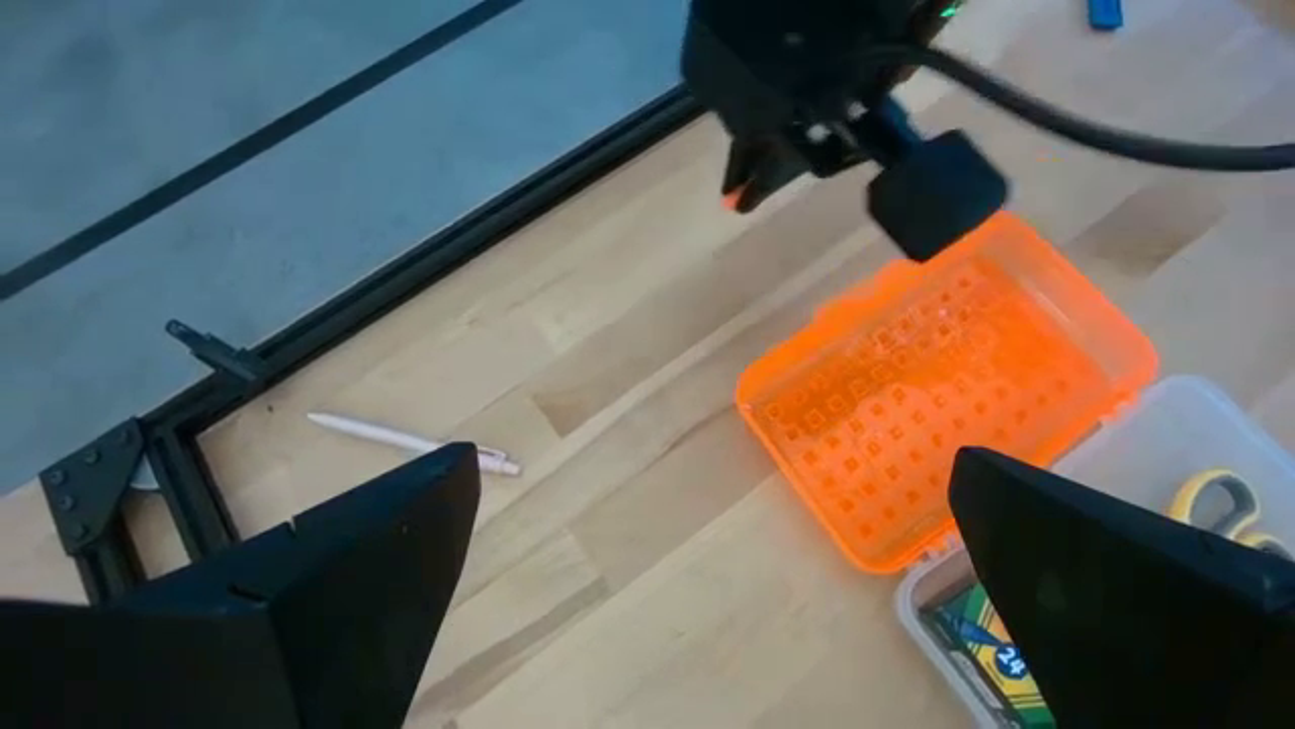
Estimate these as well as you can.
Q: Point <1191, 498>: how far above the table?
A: About 19 millimeters
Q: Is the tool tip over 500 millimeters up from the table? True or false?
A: False
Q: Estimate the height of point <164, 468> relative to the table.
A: About 20 millimeters
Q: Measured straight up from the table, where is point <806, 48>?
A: About 212 millimeters
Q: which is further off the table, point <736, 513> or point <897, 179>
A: Point <897, 179>
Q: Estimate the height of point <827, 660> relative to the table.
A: About 0 millimeters
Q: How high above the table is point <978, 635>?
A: About 42 millimeters
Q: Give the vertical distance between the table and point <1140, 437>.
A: About 17 millimeters
